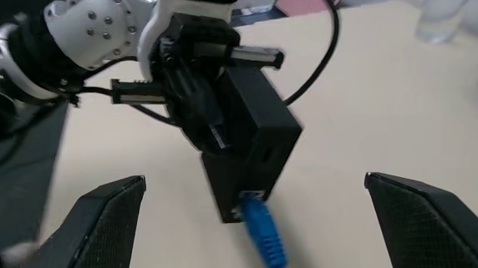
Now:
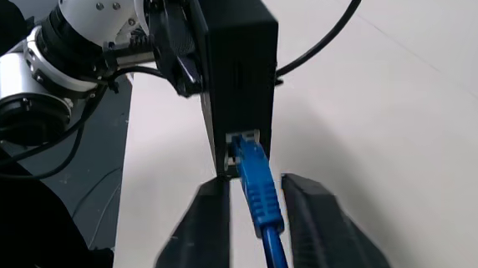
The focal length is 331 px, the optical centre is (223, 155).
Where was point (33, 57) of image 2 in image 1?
[0, 54]
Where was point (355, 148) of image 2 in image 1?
[282, 203]
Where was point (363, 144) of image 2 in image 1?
[289, 201]
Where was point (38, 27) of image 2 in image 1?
[12, 26]
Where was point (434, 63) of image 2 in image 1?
[351, 144]
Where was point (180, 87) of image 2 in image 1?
moved
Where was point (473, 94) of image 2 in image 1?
hidden
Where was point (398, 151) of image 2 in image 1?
[315, 213]
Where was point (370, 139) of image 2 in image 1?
[295, 197]
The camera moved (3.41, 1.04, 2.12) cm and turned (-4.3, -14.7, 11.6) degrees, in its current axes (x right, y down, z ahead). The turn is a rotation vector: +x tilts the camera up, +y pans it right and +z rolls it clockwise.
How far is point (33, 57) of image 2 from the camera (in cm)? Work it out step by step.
In image 1: (0, 54)
Lens distortion: small
Corrected for the turn = (0, 54) rotated by (4.3, 14.7, -11.6) degrees = (88, 76)
Parallax in x = 88 - 33 = 55 px
Pixels from centre = 88 - 223 = -135 px
Depth = (focal length * move right - pixels from centre * move ahead) / parallax = (331 * 3.41 - (-135) * 2.12) / 55 = (1128.71 - (-286.2)) / 55 = 1414.91 / 55 = 25.7 cm
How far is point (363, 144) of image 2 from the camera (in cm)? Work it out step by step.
In image 1: (289, 201)
Lens distortion: small
Corrected for the turn = (289, 201) rotated by (4.3, 14.7, -11.6) degrees = (389, 155)
Parallax in x = 389 - 363 = 26 px
Pixels from centre = 389 - 223 = 166 px
Depth = (focal length * move right - pixels from centre * move ahead) / parallax = (331 * 3.41 - 166 * 2.12) / 26 = (1128.71 - 351.92) / 26 = 776.79 / 26 = 29.9 cm
